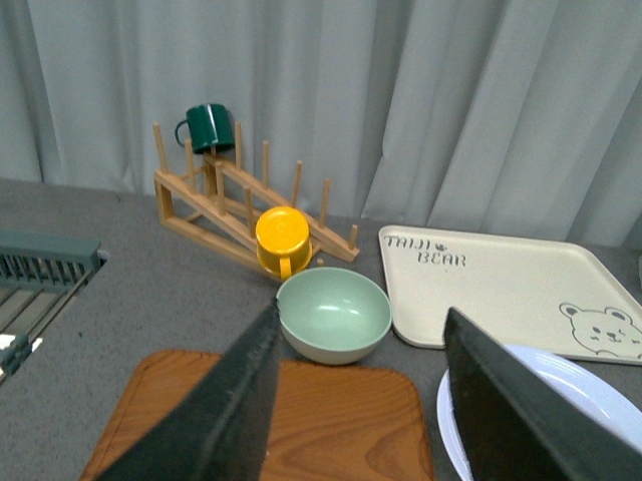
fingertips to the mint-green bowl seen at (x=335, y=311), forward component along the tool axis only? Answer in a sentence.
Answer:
Counting only the direction the gripper points, the mint-green bowl is ahead of the jaw tips by 13.0 inches.
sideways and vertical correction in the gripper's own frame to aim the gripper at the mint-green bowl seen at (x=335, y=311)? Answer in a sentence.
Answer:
To center the mint-green bowl seen at (x=335, y=311) on the tool axis, the gripper moves 0.4 inches right and 10.5 inches down.
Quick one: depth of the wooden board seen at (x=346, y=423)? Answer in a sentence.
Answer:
The depth of the wooden board seen at (x=346, y=423) is 15.5 inches.
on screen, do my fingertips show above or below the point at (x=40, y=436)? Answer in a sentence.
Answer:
The fingertips appear above the point at (x=40, y=436) in the frame.
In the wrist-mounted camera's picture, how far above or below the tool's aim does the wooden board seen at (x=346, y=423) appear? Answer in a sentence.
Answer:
For the arm to point straight at the wooden board seen at (x=346, y=423), its up/down shift in the gripper's own frame is 11.0 inches down.
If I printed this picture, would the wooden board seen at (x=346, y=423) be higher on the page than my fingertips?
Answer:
No.
